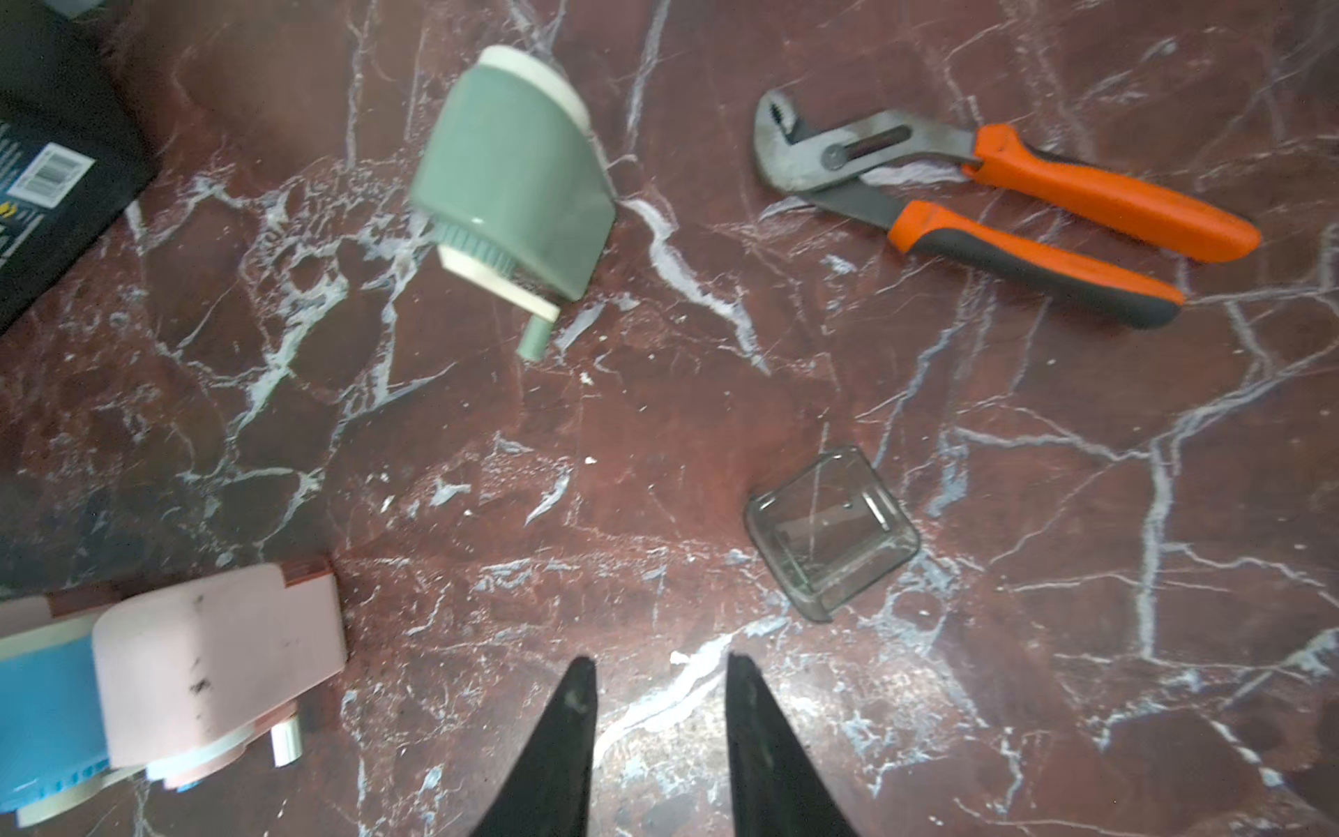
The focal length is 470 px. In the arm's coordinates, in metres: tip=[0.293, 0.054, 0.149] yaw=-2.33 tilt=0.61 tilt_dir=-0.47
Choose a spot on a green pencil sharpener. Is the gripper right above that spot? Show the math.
Green pencil sharpener: at (508, 181)
Spot straight below the gripper: (716, 559)
Error right in the picture ≈ -0.070 m
Error up in the picture ≈ 0.139 m
Picture right, in the arm's axes = (cos(yaw), sin(yaw)) = (cos(-2.33), sin(-2.33)) = (-0.688, -0.725)
Picture up, in the arm's axes = (-sin(yaw), cos(yaw)) = (0.725, -0.688)
Move = error right · picture right + error up · picture up = -0.070 · (-0.688, -0.725) + 0.139 · (0.725, -0.688) = (0.149, -0.045) m
Target = tip + move = (0.293, 0.054) + (0.149, -0.045) = (0.442, 0.009) m
Length of the move = √(0.149² + (-0.045)²) = 0.156 m
Lined up (within 0.02 m)? 0.156 ≥ 0.02, so no
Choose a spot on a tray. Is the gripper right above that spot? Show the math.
Tray: at (834, 533)
Spot straight below the gripper: (716, 559)
Error right in the picture ≈ 0.055 m
Error up in the picture ≈ 0.013 m
Picture right, in the arm's axes = (cos(yaw), sin(yaw)) = (cos(-2.33), sin(-2.33)) = (-0.688, -0.725)
Picture up, in the arm's axes = (-sin(yaw), cos(yaw)) = (0.725, -0.688)
Move = error right · picture right + error up · picture up = 0.055 · (-0.688, -0.725) + 0.013 · (0.725, -0.688) = (-0.028, -0.049) m
Target = tip + move = (0.293, 0.054) + (-0.028, -0.049) = (0.265, 0.005) m
Length of the move = √((-0.028)² + (-0.049)²) = 0.056 m
Lined up (within 0.02 m)? 0.056 ≥ 0.02, so no
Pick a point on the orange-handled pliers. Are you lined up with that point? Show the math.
Orange-handled pliers: at (1063, 192)
Spot straight below the gripper: (716, 559)
Error right in the picture ≈ 0.148 m
Error up in the picture ≈ 0.150 m
Picture right, in the arm's axes = (cos(yaw), sin(yaw)) = (cos(-2.33), sin(-2.33)) = (-0.688, -0.725)
Picture up, in the arm's axes = (-sin(yaw), cos(yaw)) = (0.725, -0.688)
Move = error right · picture right + error up · picture up = 0.148 · (-0.688, -0.725) + 0.150 · (0.725, -0.688) = (0.007, -0.210) m
Target = tip + move = (0.293, 0.054) + (0.007, -0.210) = (0.300, -0.156) m
Length of the move = √(0.007² + (-0.210)²) = 0.210 m
Lined up (within 0.02 m)? 0.210 ≥ 0.02, so no
